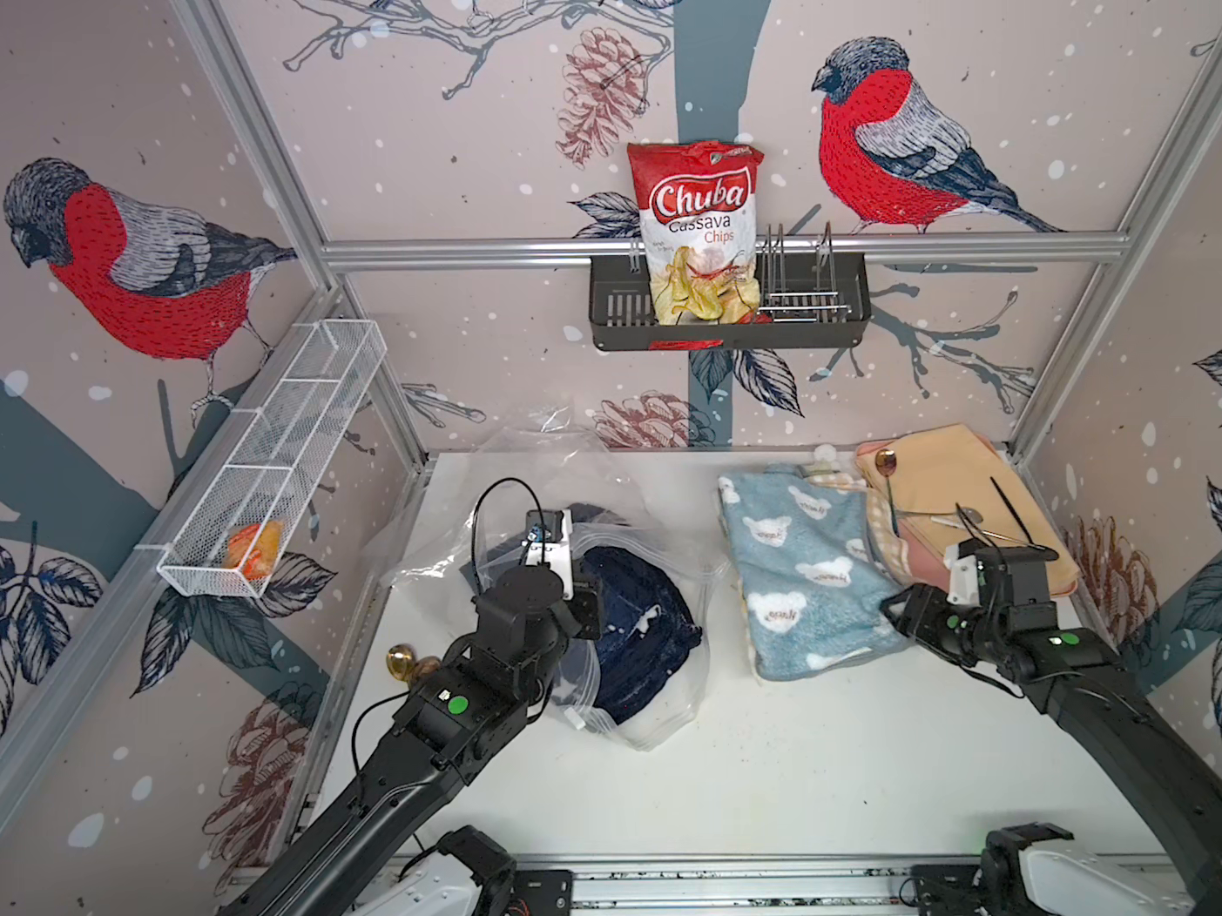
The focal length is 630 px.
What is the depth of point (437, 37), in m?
0.768
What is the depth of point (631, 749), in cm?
84.5
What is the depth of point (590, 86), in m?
0.818
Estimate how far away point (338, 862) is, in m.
0.434
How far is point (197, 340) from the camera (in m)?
0.747
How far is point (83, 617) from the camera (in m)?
0.593
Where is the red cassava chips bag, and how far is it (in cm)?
(695, 198), 83.1 cm
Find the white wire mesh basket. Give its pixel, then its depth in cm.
(234, 528), 72.5 cm
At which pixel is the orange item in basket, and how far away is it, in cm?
(256, 548), 67.5 cm
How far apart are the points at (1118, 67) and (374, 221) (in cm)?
100.8
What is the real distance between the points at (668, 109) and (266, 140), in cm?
51.9
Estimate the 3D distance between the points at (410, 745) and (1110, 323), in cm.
114.8
